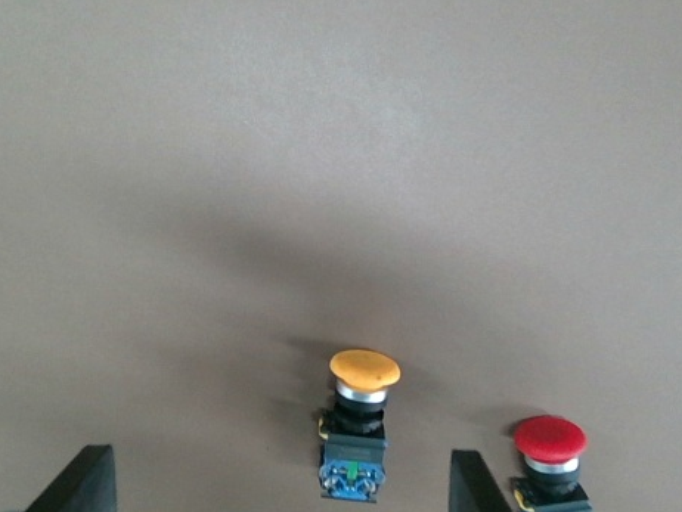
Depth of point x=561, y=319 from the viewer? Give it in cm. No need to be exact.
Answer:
34 centimeters
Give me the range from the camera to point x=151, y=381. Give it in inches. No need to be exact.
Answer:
13 inches
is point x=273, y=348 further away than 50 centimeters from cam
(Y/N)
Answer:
N
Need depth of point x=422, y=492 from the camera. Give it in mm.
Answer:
351 millimeters
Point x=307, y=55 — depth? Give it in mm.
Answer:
307 millimeters
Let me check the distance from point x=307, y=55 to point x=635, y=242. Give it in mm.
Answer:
213 millimeters
